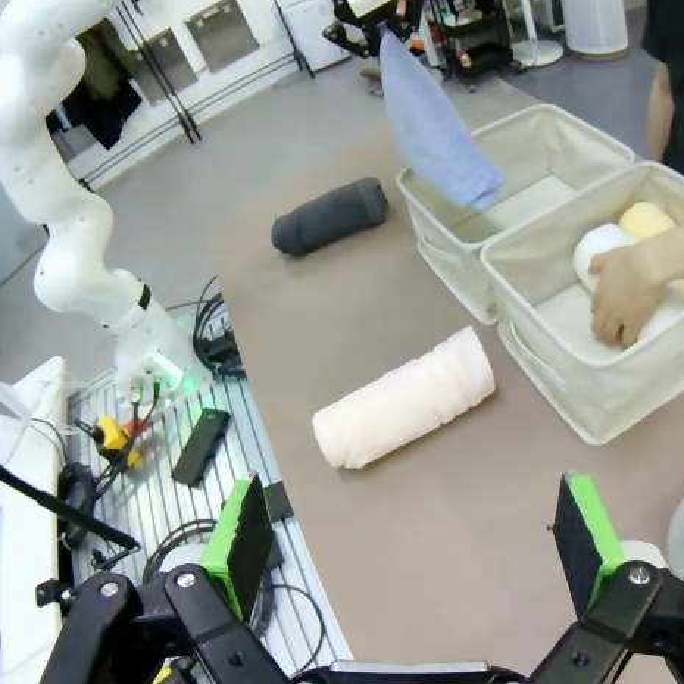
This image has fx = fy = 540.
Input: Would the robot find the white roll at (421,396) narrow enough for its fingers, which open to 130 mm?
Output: Yes.
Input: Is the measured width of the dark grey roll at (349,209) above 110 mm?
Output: No.
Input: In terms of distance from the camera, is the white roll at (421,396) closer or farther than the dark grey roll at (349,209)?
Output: Closer.
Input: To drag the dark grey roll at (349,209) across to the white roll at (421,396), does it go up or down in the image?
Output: Down.
